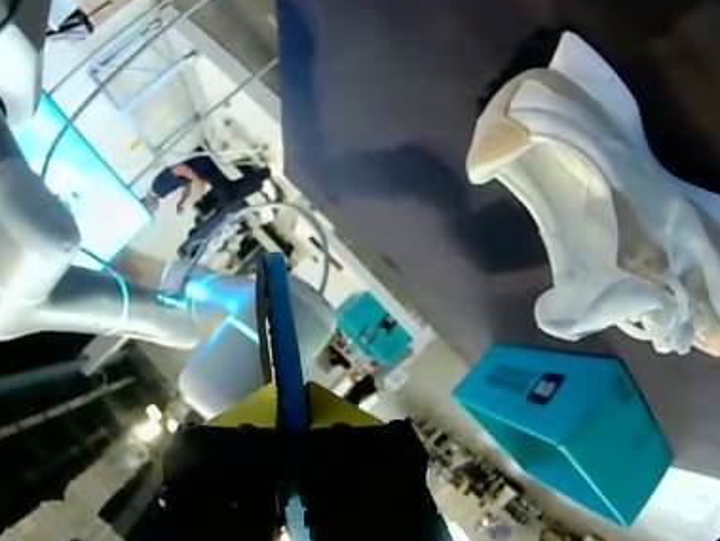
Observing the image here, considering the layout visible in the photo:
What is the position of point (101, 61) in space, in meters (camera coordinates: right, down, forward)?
(-2.017, -1.655, 2.390)

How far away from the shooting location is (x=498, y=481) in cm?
665.6

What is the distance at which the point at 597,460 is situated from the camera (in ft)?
1.44

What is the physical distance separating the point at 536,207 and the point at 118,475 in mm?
6660

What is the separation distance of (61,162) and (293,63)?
5.182 feet

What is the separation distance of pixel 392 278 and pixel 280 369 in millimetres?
921

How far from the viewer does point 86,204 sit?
1.57m

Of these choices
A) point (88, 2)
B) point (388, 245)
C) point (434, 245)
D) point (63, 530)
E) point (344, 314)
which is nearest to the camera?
point (434, 245)

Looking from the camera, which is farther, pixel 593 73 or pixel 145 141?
pixel 145 141

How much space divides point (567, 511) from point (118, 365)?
835.0 centimetres

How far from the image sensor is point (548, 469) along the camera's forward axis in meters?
0.73

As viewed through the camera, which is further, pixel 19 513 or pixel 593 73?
pixel 19 513

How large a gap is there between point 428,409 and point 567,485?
6.51 meters

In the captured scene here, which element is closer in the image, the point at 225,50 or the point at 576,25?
the point at 576,25

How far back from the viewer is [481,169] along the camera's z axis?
0.23 metres

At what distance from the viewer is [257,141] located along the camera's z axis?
3.48 meters

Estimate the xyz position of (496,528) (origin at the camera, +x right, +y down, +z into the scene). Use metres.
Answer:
(2.892, 5.101, 6.438)

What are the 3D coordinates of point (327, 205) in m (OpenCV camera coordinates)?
(-0.079, -0.160, 0.988)

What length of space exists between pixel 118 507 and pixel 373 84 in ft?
20.86

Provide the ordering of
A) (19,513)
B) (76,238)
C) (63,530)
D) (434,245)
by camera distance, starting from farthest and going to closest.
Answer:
(63,530), (19,513), (434,245), (76,238)

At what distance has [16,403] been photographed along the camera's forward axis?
3.50m

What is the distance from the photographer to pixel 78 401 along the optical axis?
188.70 inches

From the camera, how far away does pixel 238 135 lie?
3765mm
